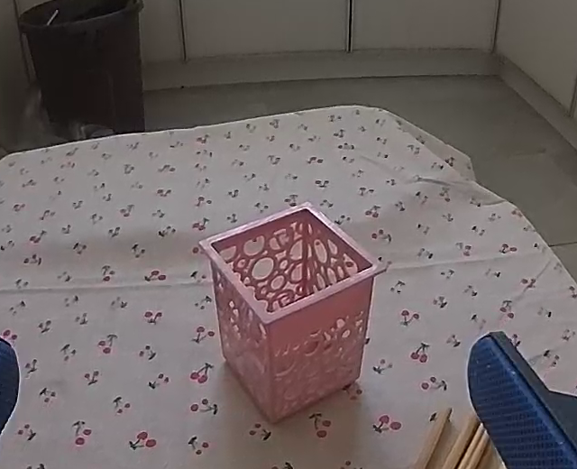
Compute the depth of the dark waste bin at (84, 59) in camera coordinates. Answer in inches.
Maybe 37.7 in.
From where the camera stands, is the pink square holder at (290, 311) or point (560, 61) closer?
The pink square holder at (290, 311) is the nearer one.
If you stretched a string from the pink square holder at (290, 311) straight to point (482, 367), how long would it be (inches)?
About 6.8 in.
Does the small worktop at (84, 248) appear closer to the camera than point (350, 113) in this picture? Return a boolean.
true
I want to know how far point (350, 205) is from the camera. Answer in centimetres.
Approximately 50.6 cm.
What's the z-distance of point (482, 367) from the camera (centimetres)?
10.8 cm, roughly.
